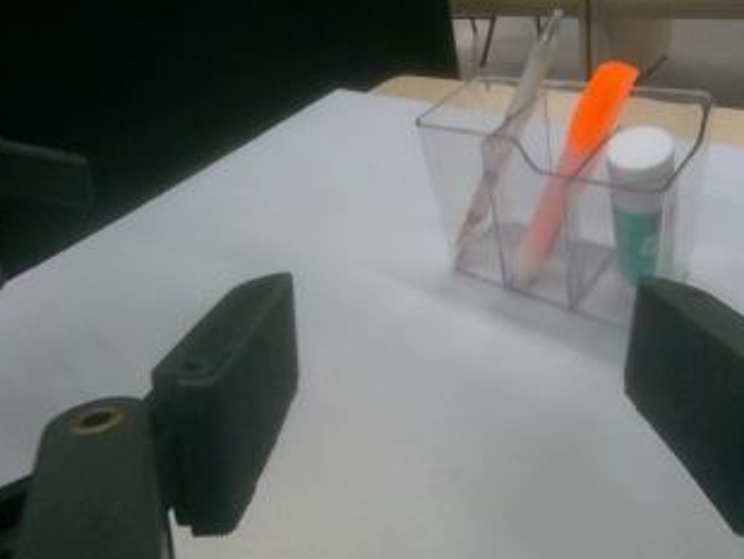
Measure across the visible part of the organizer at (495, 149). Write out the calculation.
Actual size ≈ 11.5 cm
Edges: (551, 300), (567, 83)
Size in pixels = √((567 − 551)² + (300 − 83)²) = 218 px
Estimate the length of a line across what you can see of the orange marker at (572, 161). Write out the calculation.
Actual size ≈ 12.0 cm
Edges: (514, 279), (621, 64)
Size in pixels = √((621 − 514)² + (279 − 64)²) = 240 px
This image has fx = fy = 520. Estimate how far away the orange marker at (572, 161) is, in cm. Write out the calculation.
Depth = focal length × actual size ÷ size in pixels = 520 × 12.0 ÷ 240 = 26.0 cm
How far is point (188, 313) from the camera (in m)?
0.359
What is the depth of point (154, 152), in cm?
89.0
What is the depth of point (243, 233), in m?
0.425
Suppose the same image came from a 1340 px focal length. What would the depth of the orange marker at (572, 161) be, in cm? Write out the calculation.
Depth = focal length × actual size ÷ size in pixels = 1340 × 12.0 ÷ 240 = 67.0 cm
